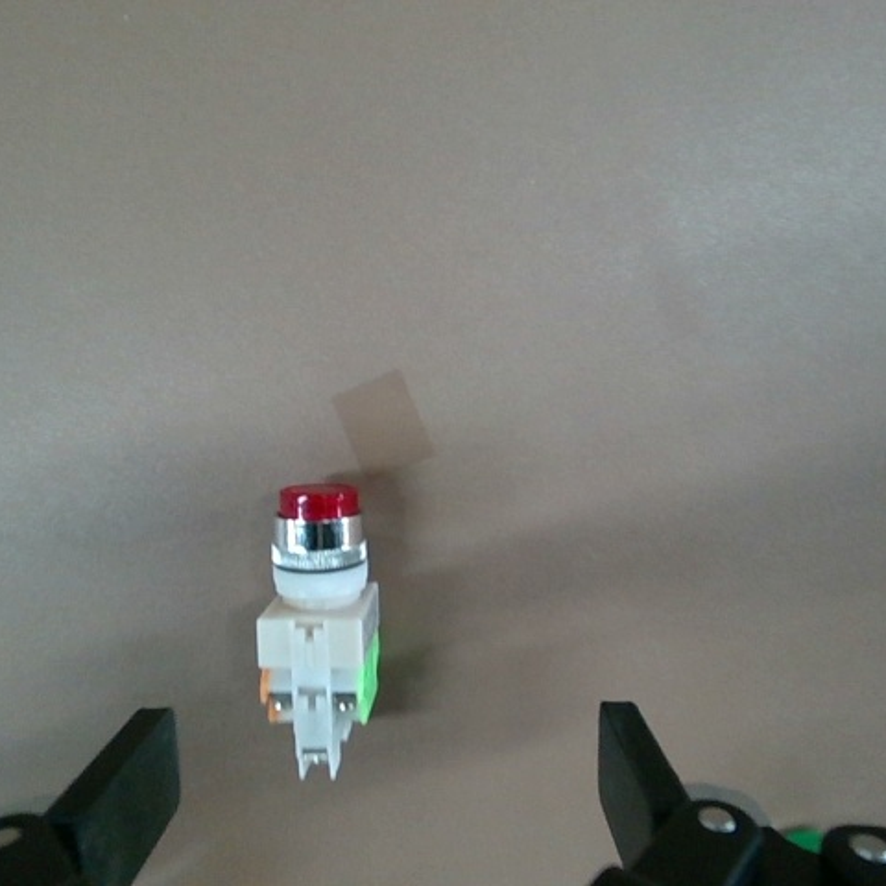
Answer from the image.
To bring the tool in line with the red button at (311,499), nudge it left.
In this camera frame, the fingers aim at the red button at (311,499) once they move up.
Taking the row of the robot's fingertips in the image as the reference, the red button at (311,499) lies above it.
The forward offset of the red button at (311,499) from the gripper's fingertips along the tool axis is 4 cm.
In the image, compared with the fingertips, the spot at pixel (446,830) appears lower.
